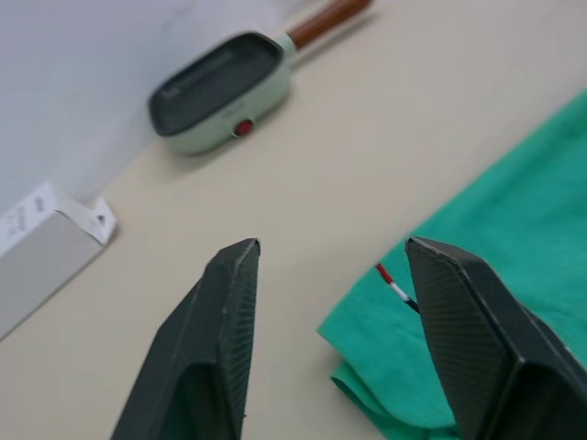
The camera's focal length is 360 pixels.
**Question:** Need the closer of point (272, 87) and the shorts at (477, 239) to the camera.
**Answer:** shorts at (477, 239)

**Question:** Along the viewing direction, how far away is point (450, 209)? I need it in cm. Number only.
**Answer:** 22.2

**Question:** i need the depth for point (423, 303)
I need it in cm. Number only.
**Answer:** 9.2

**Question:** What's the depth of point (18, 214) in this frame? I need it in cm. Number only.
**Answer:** 39.8

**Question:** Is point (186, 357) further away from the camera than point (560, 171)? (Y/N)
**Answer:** N.

